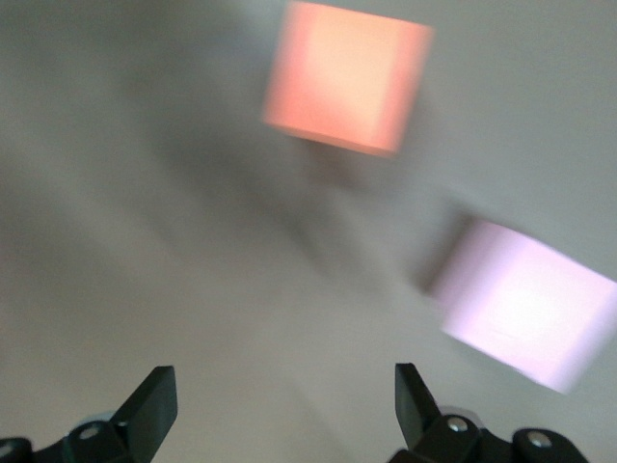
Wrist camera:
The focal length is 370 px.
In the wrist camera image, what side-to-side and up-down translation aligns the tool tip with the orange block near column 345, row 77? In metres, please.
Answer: right: 0.03, up: 0.13
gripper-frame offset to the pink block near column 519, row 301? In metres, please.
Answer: right: 0.12, up: 0.02, forward: 0.03
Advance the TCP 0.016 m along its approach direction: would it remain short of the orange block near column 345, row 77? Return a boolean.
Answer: True
